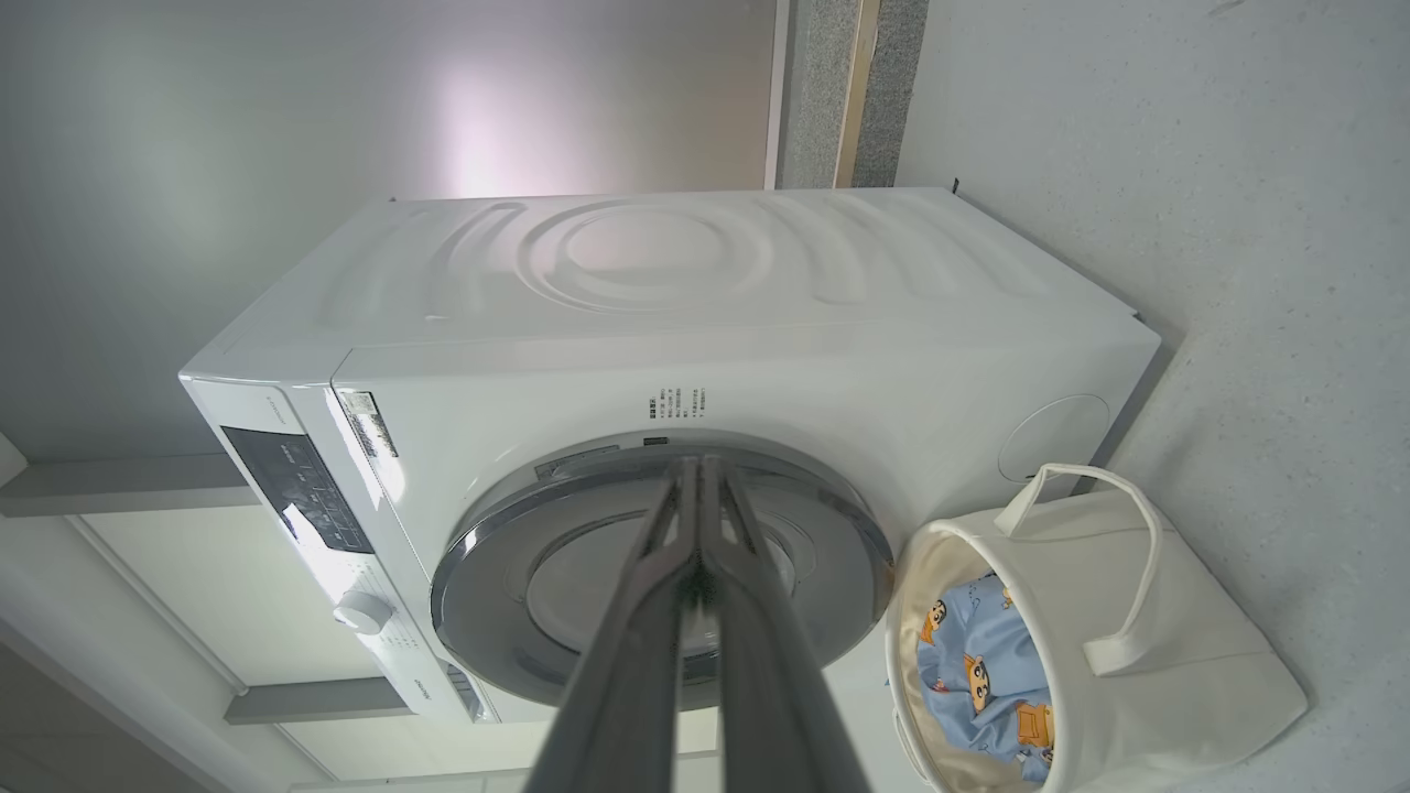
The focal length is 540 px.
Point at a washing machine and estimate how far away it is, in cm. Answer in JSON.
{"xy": [457, 389], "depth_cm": 42.5}
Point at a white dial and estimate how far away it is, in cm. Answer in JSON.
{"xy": [359, 609], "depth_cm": 57.9}
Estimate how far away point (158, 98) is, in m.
1.05
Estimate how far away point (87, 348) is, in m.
1.31
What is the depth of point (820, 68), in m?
1.02
